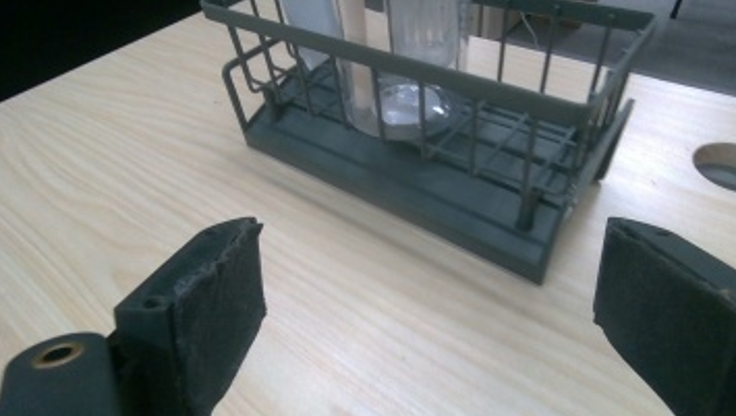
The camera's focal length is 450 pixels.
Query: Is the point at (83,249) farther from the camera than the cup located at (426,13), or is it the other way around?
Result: the point at (83,249)
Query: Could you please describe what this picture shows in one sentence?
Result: A dark wire rack holding clear, glass-like containers stands on a light wood-grain table, with two dark gripper fingers in the foreground.
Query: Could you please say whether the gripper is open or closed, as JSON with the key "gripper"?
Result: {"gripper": "open"}
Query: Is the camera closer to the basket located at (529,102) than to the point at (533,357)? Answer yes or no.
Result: yes
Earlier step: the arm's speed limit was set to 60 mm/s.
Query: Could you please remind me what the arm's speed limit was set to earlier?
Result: The arm's speed limit was set to 60 mm/s.
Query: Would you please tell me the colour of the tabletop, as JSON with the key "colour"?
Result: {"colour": "light beige"}
